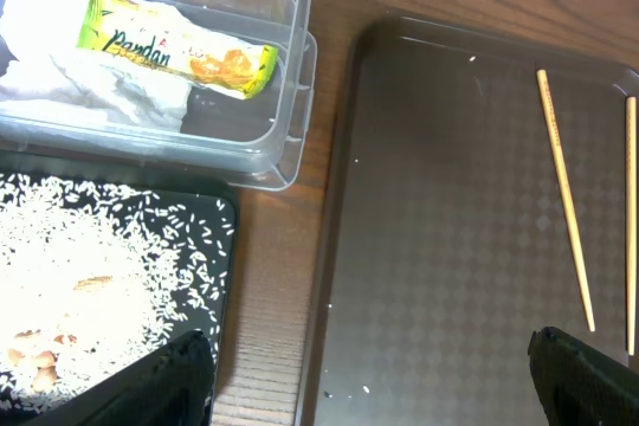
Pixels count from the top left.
The end effector reaches the white tissue with its fingertips after moving 207 mm left, 34 mm up and 210 mm forward.
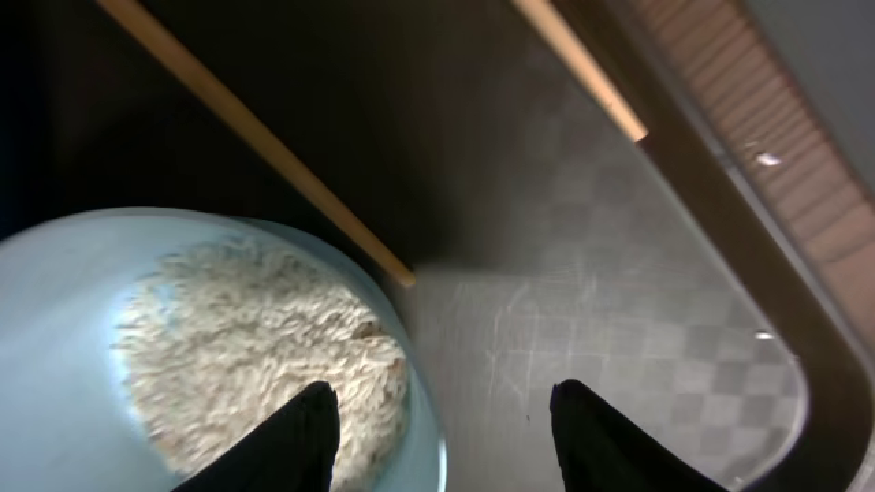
The end effector reaches the light blue bowl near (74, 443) with its fingertips after moving 104 mm left, 34 mm down and 17 mm forward.
